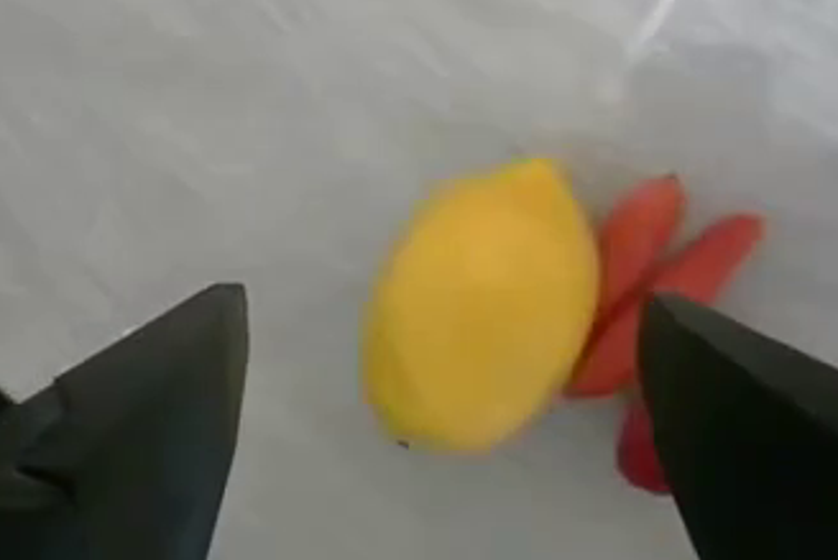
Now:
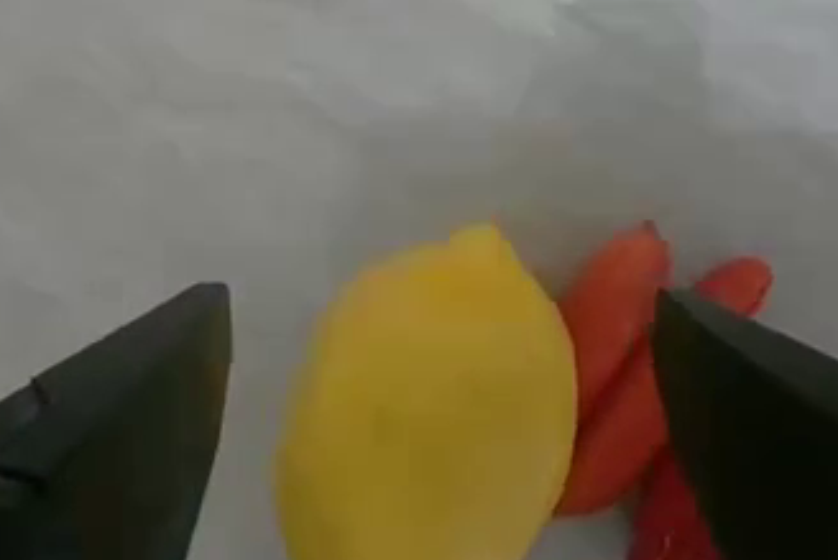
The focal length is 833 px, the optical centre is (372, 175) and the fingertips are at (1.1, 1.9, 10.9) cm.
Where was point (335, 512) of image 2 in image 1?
[405, 345]
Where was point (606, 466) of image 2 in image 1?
[607, 365]
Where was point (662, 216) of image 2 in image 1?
[687, 173]
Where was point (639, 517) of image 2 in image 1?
[634, 405]
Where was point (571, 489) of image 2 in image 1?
[576, 377]
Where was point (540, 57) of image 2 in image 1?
[614, 48]
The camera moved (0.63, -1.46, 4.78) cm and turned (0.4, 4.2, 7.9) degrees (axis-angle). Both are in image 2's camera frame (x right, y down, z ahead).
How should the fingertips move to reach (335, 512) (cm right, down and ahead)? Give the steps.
Match in image 1: (405, 345)
Lens distortion: small
Corrected for the turn = (405, 345) rotated by (-0.4, -4.2, -7.9) degrees = (368, 349)
Shift in y = 349 - 512 = -163 px
Pixels from centre = 349 - 175 = 174 px
Depth = (focal length * move down - pixels from centre * move ahead) / shift = (833 * (-1.46) - 174 * 4.78) / (-163) = (-1216.18 - 831.72) / (-163) = -2047.9 / (-163) = 12.6 cm
Right of the camera = (x - centre x) * depth / focal length = (335 - 372) * 12.6 / 833 = -0.6 cm
Down from the camera = (y - centre y) * depth / focal length = (512 - 175) * 12.6 / 833 = 5.1 cm
From the fingertips = (right, down, depth) - fingertips = (-0.6, 5.1, 12.6) - (1.1, 1.9, 10.9) = (-1.7, 3.2, 1.7) cm
Is that point where the fingertips would close? no
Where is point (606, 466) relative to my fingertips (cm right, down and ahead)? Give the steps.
Match in image 1: (607, 365)
Lens distortion: small
Corrected for the turn = (607, 365) rotated by (-0.4, -4.2, -7.9) degrees = (566, 338)
Shift in y = 338 - 466 = -128 px
Pixels from centre = 338 - 175 = 163 px
Depth = (focal length * move down - pixels from centre * move ahead) / shift = (833 * (-1.46) - 163 * 4.78) / (-128) = (-1216.18 - 779.14) / (-128) = -1995.32 / (-128) = 15.6 cm
Right of the camera = (x - centre x) * depth / focal length = (606 - 372) * 15.6 / 833 = 4.4 cm
Down from the camera = (y - centre y) * depth / focal length = (466 - 175) * 15.6 / 833 = 5.4 cm
From the fingertips = (right, down, depth) - fingertips = (4.4, 5.4, 15.6) - (1.1, 1.9, 10.9) = (3.3, 3.5, 4.7) cm
Is that point where the fingertips would close? no
